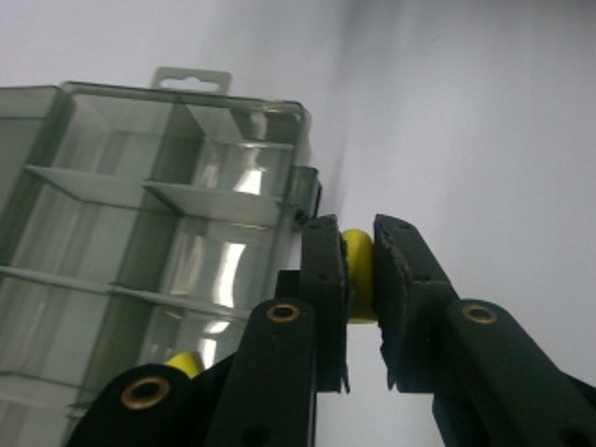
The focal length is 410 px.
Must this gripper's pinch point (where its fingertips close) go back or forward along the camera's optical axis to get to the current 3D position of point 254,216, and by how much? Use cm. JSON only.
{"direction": "forward", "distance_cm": 8.9}

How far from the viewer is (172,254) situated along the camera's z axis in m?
0.216

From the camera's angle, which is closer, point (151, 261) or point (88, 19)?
point (151, 261)

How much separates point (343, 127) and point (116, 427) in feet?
0.664

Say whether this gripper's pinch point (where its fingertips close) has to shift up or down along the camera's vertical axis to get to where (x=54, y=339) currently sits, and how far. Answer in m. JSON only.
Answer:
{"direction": "down", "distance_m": 0.052}

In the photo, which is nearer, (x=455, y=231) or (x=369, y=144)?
(x=455, y=231)

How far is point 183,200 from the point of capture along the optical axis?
0.197 m

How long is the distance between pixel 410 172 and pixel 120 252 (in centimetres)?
16.2

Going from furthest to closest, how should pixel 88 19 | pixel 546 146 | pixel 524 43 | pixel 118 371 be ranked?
pixel 88 19, pixel 524 43, pixel 546 146, pixel 118 371

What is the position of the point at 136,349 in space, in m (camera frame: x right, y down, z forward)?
(-0.076, 0.060, 0.196)

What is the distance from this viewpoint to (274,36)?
0.259m

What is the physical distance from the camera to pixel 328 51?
0.249 m

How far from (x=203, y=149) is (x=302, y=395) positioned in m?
0.198

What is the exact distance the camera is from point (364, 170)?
21.9 cm

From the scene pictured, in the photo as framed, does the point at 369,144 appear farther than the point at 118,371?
Yes

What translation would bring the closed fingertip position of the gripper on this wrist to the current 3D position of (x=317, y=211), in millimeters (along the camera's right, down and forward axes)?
(-6, -14, 94)

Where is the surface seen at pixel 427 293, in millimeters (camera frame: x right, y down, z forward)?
(21, 12, 66)

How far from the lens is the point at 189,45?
0.266 m

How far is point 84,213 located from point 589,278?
0.265 m

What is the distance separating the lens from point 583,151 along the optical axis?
0.673 feet

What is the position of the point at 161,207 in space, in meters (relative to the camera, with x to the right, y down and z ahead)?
(-0.066, -0.008, 0.201)

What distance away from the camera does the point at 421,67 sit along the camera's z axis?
0.236 m

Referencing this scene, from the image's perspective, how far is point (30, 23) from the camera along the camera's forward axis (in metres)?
0.291

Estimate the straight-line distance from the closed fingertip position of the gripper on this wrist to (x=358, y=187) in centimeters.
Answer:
10.9

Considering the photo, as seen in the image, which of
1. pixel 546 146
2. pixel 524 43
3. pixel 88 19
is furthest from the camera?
pixel 88 19

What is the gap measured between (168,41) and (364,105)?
0.454 feet

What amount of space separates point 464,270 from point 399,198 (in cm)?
4.9
